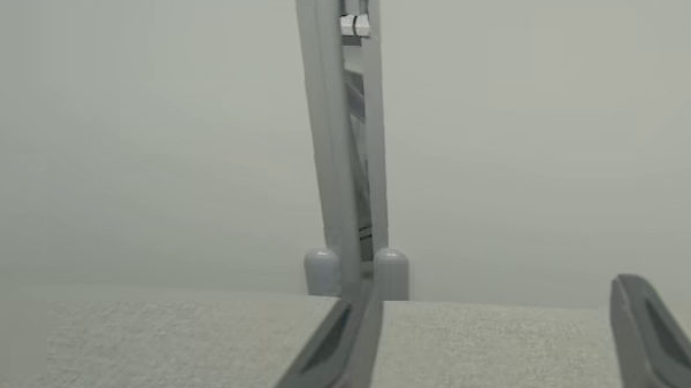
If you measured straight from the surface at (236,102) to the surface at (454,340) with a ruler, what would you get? 39.5 centimetres
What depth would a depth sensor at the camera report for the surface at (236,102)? 61.0 centimetres
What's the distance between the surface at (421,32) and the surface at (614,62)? 17.9 centimetres
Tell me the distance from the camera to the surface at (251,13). 56.7 centimetres
